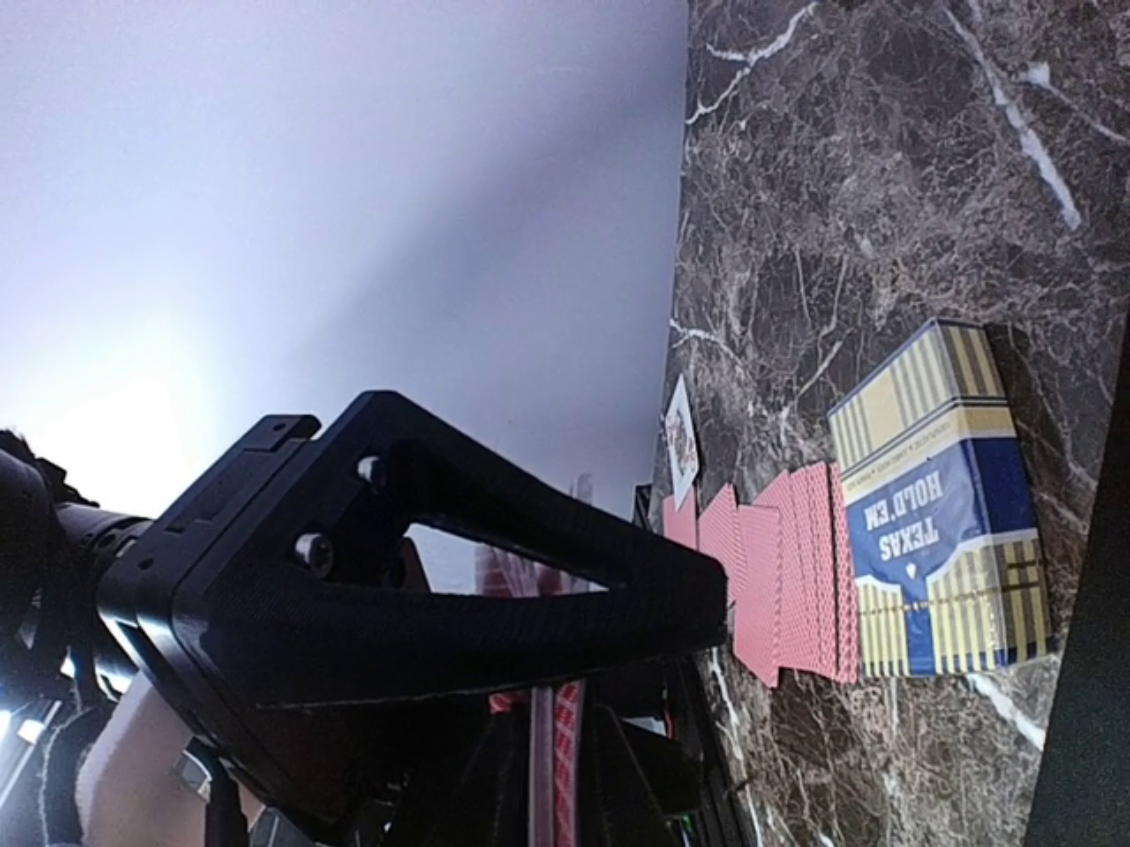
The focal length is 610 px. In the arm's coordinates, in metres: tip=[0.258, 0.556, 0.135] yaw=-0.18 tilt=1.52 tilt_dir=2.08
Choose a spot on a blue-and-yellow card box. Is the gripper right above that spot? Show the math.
Blue-and-yellow card box: at (950, 586)
Going straight down, the gripper lands at: (551, 731)
Offset right in the image ≈ -0.017 m (measured parallel to the ground, though from here the point appears right of the landing spot)
Offset up in the image ≈ 0.023 m
Image right, in the arm's axes = (cos(yaw), sin(yaw)) = (cos(-0.18), sin(-0.18)) = (0.984, -0.179)
Image up, in the arm's axes = (-sin(yaw), cos(yaw)) = (0.179, 0.984)
Move = offset right × image right + offset up × image up = -0.017 × (0.984, -0.179) + 0.023 × (0.179, 0.984) = (-0.013, 0.026) m
New position = tip + move = (0.258, 0.556) + (-0.013, 0.026) = (0.245, 0.582) m
Distance to move = √((-0.013)² + 0.026²) = 0.029 m
Lined up (within 0.02 m)? 0.029 ≥ 0.02, so no
